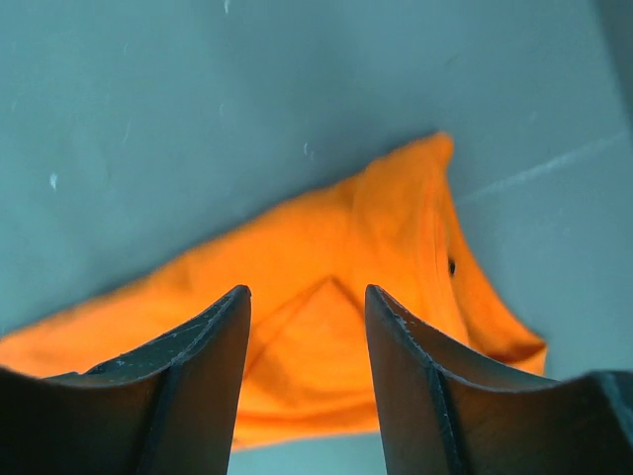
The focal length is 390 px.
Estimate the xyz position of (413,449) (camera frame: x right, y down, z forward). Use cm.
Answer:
(2.0, 4.3, 7.9)

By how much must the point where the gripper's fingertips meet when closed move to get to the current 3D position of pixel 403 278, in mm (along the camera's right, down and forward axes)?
(46, -2, 41)

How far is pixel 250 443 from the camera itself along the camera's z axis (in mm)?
273

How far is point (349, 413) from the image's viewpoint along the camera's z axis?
23.8 cm

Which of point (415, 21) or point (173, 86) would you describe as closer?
point (415, 21)

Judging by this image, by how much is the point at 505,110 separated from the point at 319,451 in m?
0.26

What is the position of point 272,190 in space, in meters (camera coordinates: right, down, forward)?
(-0.026, -0.029, 0.227)

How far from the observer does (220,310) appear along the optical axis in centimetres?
11.4

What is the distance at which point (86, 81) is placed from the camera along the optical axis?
23.3 centimetres

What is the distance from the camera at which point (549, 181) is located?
0.19 meters

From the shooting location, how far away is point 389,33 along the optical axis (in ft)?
0.61

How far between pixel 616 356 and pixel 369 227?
158 mm

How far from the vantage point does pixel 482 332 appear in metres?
0.22

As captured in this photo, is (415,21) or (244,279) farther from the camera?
(244,279)

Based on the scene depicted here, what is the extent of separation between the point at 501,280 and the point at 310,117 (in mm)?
137

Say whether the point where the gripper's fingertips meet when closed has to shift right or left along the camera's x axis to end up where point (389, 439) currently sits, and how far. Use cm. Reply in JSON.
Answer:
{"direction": "right", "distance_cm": 2.3}

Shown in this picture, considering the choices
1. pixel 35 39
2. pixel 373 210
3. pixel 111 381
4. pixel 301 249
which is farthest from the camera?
pixel 35 39

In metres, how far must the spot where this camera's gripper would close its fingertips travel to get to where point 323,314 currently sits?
0.08

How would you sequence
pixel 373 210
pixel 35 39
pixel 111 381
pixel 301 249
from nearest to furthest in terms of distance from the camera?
pixel 111 381, pixel 373 210, pixel 301 249, pixel 35 39

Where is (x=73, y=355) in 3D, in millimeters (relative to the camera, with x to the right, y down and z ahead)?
(-185, 88, 292)

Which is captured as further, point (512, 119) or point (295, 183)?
point (295, 183)

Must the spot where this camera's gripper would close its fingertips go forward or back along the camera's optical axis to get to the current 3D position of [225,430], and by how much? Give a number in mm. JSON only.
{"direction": "back", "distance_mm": 43}

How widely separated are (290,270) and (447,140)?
0.354 feet

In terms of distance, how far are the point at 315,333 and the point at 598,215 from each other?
0.16m

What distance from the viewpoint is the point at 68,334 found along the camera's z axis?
11.24 inches

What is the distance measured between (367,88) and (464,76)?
47 mm

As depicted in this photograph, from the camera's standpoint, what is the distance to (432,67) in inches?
7.35
